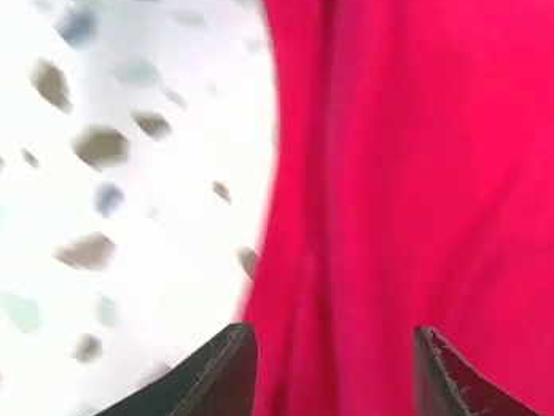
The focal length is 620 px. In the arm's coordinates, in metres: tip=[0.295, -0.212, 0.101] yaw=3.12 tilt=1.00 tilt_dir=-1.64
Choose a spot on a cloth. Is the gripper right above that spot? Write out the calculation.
Cloth: at (518, 174)
Going straight down, the gripper lands at: (321, 336)
Gap right in the image ≈ 0.071 m
Gap up in the image ≈ 0.060 m
Image right, in the arm's axes = (cos(yaw), sin(yaw)) = (cos(3.12), sin(3.12)) = (-1.000, 0.022)
Image up, in the arm's axes = (-sin(yaw), cos(yaw)) = (-0.022, -1.000)
Move = gap right * image right + gap up * image up = 0.071 * (-1.000, 0.022) + 0.060 * (-0.022, -1.000) = (-0.072, -0.058) m
Target = tip + move = (0.295, -0.212) + (-0.072, -0.058) = (0.223, -0.270) m
Length of the move = sqrt((-0.072)^2 + (-0.058)^2) = 0.092 m
Lined up (within 0.02 m)? 0.092 >= 0.02, so no
